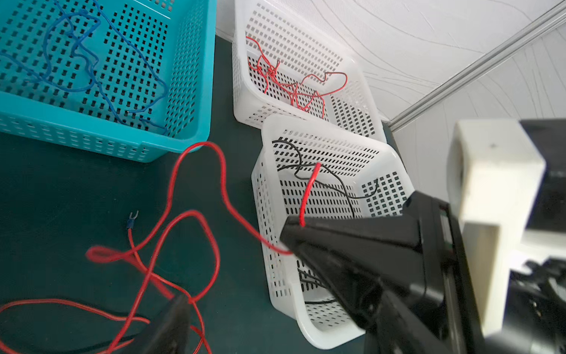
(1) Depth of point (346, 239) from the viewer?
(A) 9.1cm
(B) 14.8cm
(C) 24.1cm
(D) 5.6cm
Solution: B
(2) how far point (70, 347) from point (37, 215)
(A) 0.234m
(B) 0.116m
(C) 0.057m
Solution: B
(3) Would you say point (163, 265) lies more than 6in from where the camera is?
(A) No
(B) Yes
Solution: B
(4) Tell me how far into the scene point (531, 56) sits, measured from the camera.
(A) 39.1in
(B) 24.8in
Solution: B
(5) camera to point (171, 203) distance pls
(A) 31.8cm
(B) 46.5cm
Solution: A
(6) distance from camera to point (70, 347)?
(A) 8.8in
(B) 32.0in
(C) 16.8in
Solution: A
